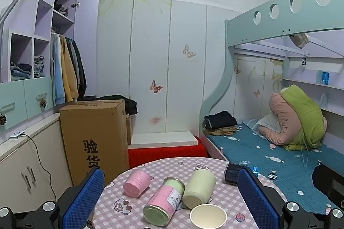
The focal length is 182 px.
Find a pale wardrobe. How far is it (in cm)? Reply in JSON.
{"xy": [159, 62], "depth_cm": 183.4}
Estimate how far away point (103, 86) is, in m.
1.80
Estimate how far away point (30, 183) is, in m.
0.70
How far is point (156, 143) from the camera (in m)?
1.71
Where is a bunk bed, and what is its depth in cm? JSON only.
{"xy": [289, 153], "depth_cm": 134.3}
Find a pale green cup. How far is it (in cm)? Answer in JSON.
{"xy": [199, 187], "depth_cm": 45.1}
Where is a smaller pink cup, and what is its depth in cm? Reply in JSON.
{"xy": [137, 183], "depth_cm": 49.7}
